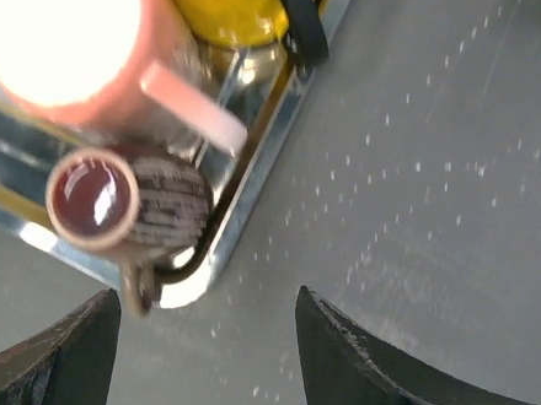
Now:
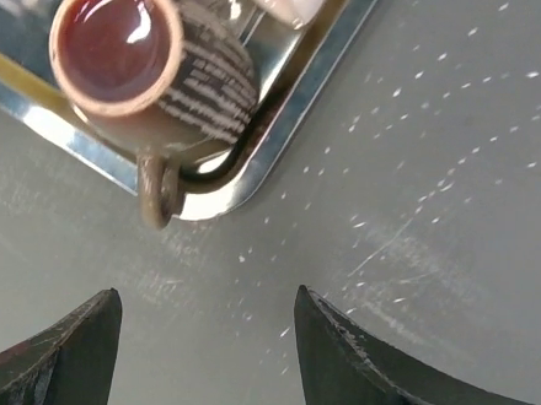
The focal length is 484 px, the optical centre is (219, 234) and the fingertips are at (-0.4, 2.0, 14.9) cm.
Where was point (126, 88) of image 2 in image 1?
[102, 231]
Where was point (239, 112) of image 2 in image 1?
[194, 223]
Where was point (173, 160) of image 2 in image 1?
[147, 265]
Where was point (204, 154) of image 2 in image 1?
[174, 251]
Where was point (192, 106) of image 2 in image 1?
[153, 231]
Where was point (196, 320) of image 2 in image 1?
[181, 388]
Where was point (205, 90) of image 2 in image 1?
[162, 218]
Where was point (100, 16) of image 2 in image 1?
[81, 184]
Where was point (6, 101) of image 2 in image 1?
[13, 225]
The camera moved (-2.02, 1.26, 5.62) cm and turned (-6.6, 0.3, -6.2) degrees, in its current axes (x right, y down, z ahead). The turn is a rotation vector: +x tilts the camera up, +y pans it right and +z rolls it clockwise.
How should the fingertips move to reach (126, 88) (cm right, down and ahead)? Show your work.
Match in image 1: (102, 231)
Lens distortion: small
With the camera's turn undone = (102, 231) rotated by (6.6, -0.3, 6.2) degrees = (102, 162)
Disparity in y = 162 - 88 = 74 px
Pixels from centre = 162 - 234 = -72 px
Depth = (focal length × move down - pixels from centre × move ahead) / disparity = (484 × 1.26 - (-72) × 5.62) / 74 = (609.84 - (-404.64)) / 74 = 1014.48 / 74 = 13.7 cm
Right of the camera = (x - centre x) × depth / focal length = (126 - 219) × 13.7 / 484 = -2.6 cm
Down from the camera = (y - centre y) × depth / focal length = (88 - 234) × 13.7 / 484 = -4.1 cm
From the fingertips = (right, down, depth) - fingertips = (-2.6, -4.1, 13.7) - (-0.4, 2.0, 14.9) = (-2.2, -6.1, -1.2) cm
Between the fingers? no
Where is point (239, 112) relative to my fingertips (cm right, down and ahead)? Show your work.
Match in image 1: (194, 223)
Lens distortion: small
With the camera's turn undone = (194, 223) rotated by (6.6, -0.3, 6.2) degrees = (196, 164)
Disparity in y = 164 - 112 = 52 px
Pixels from centre = 164 - 234 = -70 px
Depth = (focal length × move down - pixels from centre × move ahead) / disparity = (484 × 1.26 - (-70) × 5.62) / 52 = (609.84 - (-393.4)) / 52 = 1003.24 / 52 = 19.3 cm
Right of the camera = (x - centre x) × depth / focal length = (239 - 219) × 19.3 / 484 = 0.8 cm
Down from the camera = (y - centre y) × depth / focal length = (112 - 234) × 19.3 / 484 = -4.9 cm
From the fingertips = (right, down, depth) - fingertips = (0.8, -4.9, 19.3) - (-0.4, 2.0, 14.9) = (1.2, -6.9, 4.4) cm
Between the fingers? no
